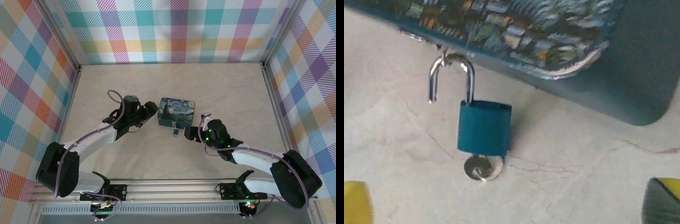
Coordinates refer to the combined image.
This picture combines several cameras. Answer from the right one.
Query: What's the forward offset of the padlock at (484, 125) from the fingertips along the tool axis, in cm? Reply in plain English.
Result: Projected onto the approach axis, the distance from the fingertips to the padlock at (484, 125) comes to 7.5 centimeters.
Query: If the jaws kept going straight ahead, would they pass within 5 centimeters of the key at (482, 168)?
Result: No
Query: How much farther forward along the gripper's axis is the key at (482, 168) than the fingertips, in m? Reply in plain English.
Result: The remaining forward travel before the fingers are even with the key at (482, 168) is 0.080 meters.
